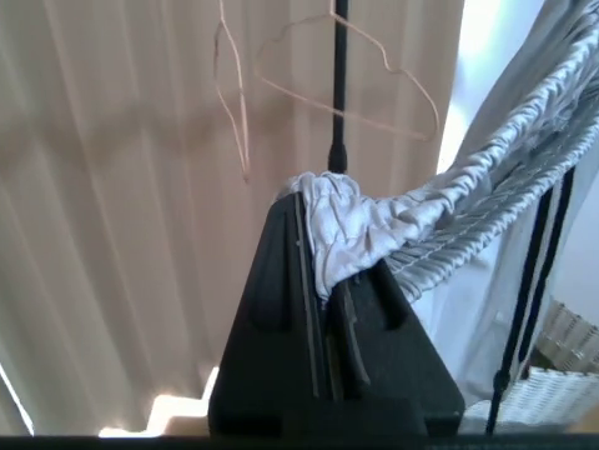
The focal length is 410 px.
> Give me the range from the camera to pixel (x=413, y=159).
1.351m or so.
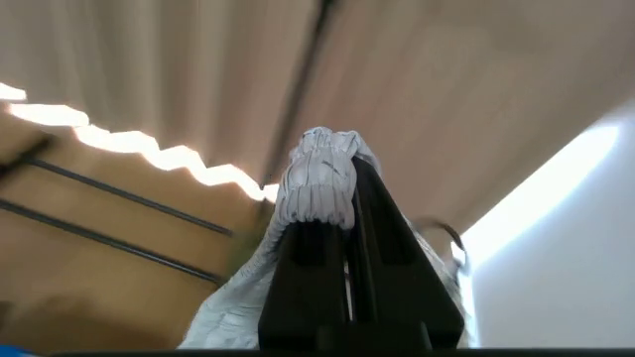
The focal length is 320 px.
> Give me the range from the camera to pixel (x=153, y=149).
1.042m or so.
